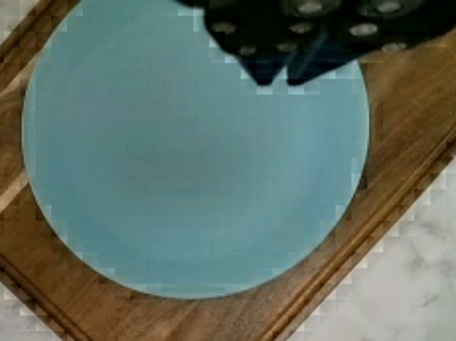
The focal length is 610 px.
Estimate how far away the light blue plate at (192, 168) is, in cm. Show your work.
Physical size ≈ 24.8 cm
Edges: (26, 99), (342, 212)
Size in pixels = √((342 − 26)² + (212 − 99)²) = 336 px
Depth = focal length × physical size ÷ size in pixels = 610 × 24.8 ÷ 336 = 45.0 cm
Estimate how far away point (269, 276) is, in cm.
43.2
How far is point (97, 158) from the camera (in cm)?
46.3
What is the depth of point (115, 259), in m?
0.451
